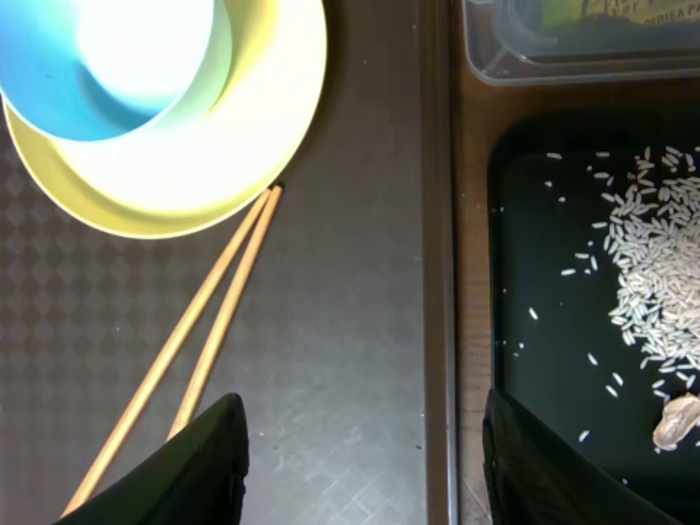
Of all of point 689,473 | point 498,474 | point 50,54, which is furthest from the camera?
point 50,54

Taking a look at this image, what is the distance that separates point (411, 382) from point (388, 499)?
0.205ft

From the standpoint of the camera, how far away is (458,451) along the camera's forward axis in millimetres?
237

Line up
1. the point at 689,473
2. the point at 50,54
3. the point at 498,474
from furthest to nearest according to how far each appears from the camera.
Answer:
1. the point at 50,54
2. the point at 689,473
3. the point at 498,474

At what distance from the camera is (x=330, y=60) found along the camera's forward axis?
24.7 centimetres

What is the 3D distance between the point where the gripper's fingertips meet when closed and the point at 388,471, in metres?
0.167

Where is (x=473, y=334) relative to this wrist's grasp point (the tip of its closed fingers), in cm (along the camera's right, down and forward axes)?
(6.0, 0.1, 13.9)

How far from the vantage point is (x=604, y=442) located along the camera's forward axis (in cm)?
22.3

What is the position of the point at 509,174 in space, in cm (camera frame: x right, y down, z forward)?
(7.8, -4.3, 23.0)

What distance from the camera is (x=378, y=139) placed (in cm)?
24.2

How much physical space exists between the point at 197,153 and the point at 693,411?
0.276 meters

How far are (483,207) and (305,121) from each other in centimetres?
9.8

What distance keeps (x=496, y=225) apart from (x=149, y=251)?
0.622ft

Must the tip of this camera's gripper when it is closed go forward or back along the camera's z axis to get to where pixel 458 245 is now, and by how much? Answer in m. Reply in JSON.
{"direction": "forward", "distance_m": 0.140}

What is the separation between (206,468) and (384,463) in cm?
19.1

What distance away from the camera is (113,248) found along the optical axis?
0.898ft

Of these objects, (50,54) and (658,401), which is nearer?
(658,401)

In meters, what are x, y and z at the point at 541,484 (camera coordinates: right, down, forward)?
(0.027, 0.031, 0.066)

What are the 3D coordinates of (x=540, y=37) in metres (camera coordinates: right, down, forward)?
(0.090, -0.107, 0.221)

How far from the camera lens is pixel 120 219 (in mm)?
260

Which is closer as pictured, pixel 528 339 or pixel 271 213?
pixel 528 339

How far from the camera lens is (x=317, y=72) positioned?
23.2 cm

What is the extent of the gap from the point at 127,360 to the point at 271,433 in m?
0.094

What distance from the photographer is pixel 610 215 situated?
0.726ft

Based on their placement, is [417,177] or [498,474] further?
[417,177]

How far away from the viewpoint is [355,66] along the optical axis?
24.4cm

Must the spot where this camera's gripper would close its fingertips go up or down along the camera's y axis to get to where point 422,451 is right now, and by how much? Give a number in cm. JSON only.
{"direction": "down", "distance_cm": 6.2}
